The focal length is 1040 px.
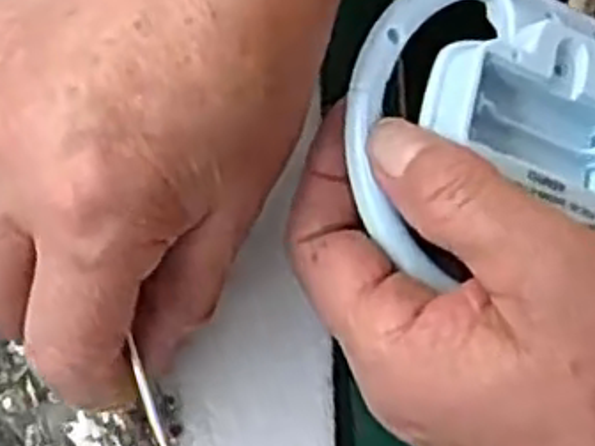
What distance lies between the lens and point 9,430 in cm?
29.2

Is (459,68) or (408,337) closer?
(408,337)

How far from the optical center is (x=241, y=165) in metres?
0.249

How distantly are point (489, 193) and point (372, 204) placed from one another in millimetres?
39

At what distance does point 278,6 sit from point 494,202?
0.070m

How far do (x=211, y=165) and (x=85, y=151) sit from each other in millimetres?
29

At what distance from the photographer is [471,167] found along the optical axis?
250mm

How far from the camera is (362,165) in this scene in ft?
0.896

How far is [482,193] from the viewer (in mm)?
246

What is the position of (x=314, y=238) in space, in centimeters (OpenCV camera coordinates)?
(0.4, 0.4, 27.1)

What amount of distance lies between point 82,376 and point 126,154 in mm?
57

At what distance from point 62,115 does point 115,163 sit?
16 millimetres

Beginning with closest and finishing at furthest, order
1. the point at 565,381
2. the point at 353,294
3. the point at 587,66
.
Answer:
the point at 565,381, the point at 353,294, the point at 587,66

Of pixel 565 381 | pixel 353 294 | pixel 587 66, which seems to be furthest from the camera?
pixel 587 66

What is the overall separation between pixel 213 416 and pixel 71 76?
11.2 cm

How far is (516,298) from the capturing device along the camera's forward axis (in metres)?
0.239

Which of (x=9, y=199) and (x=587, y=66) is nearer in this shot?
(x=9, y=199)

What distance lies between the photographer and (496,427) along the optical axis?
24.8 cm

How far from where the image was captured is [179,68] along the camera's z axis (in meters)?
0.237

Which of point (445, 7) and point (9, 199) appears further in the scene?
point (445, 7)

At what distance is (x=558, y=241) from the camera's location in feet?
0.788

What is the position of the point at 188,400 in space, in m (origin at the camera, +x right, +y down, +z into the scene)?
(-0.031, 0.051, 0.301)

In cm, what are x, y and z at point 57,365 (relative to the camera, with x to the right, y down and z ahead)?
(-5.7, 3.4, 24.8)
